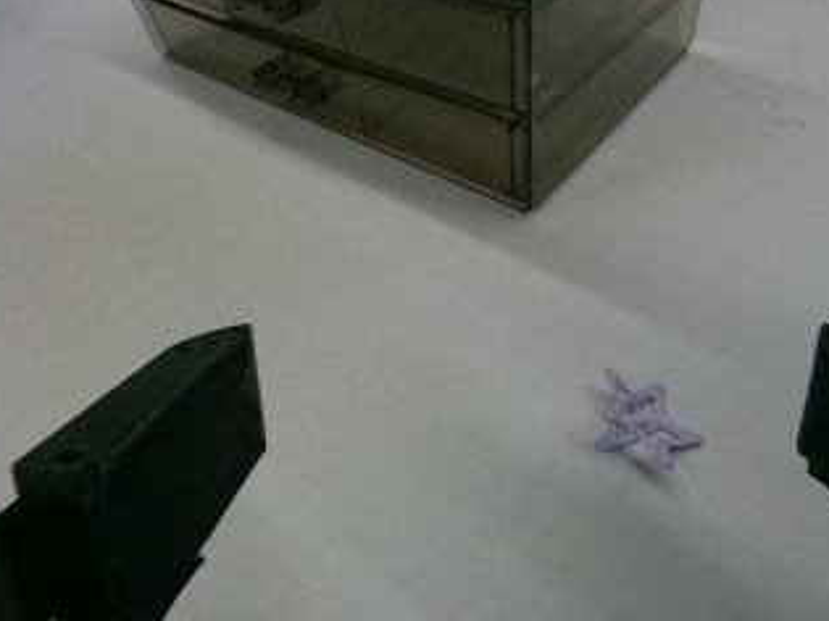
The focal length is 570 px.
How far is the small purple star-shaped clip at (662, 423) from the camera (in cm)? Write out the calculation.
Real size ~ 2.2 cm
Endpoints: (607, 411), (697, 432)
Size in pixels = sqrt((697 - 607)**2 + (432 - 411)**2) = 92 px
Depth = focal length * real size / size in pixels = 570 * 2.2 / 92 = 13.6 cm
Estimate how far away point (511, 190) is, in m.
0.197
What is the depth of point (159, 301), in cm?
18.8
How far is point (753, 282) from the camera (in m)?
0.172
